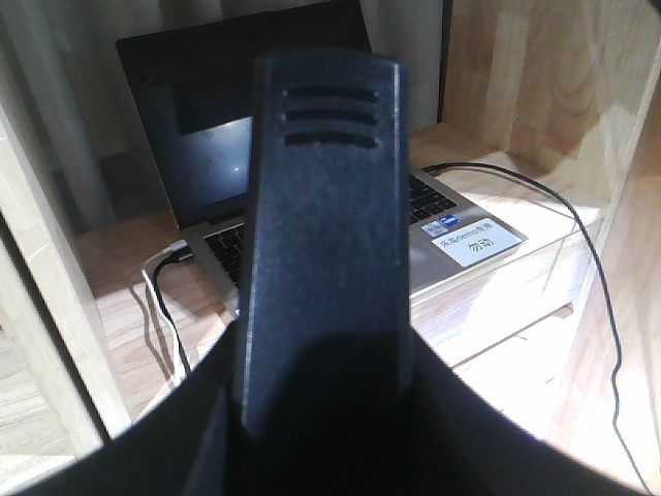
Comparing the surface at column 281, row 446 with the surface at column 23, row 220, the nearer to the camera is the surface at column 281, row 446.
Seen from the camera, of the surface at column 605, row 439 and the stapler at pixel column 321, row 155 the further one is the surface at column 605, row 439.
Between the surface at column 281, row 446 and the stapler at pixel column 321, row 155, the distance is 5.3 cm.
